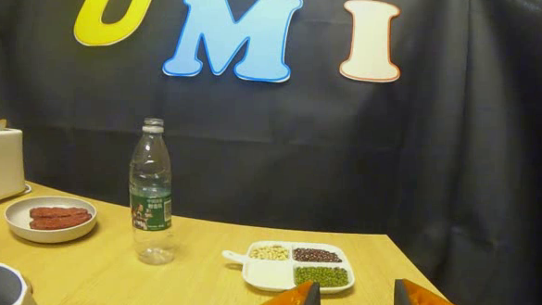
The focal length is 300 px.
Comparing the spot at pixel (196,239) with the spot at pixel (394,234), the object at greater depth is the spot at pixel (394,234).
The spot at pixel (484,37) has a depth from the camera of 622 millimeters.
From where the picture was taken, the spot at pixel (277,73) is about 777 millimeters away.
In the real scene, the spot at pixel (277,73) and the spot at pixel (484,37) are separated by 579 millimeters, point to point.
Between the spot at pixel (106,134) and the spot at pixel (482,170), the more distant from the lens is the spot at pixel (106,134).
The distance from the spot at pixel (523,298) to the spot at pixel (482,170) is 386 millimeters.
